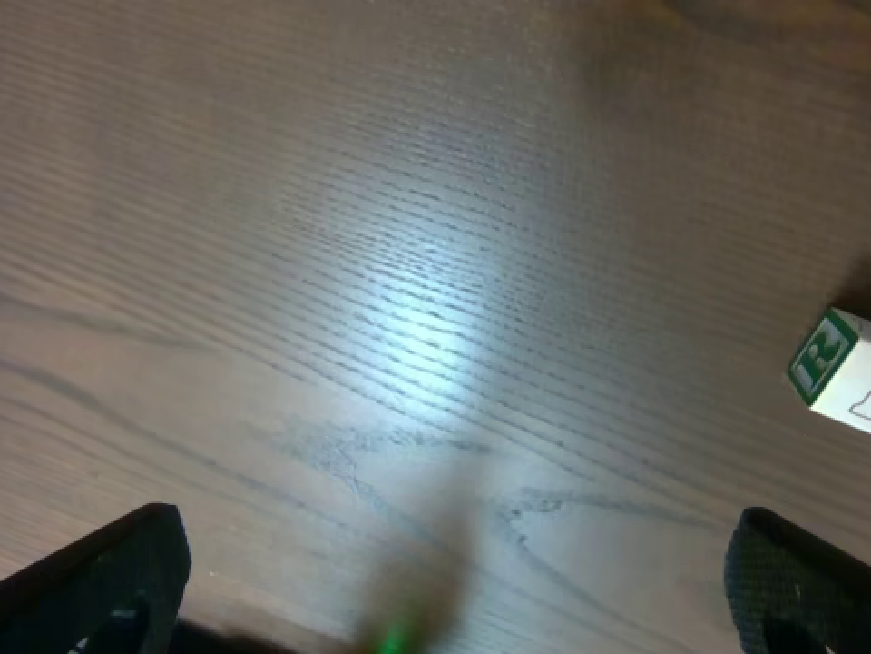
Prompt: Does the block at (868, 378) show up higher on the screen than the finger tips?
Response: yes

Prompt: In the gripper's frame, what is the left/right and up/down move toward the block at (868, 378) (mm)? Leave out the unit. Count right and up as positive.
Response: [+136, -26]

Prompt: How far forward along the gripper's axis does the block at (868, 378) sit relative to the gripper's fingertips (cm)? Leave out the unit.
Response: 9.2

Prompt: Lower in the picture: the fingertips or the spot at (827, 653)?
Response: the spot at (827, 653)

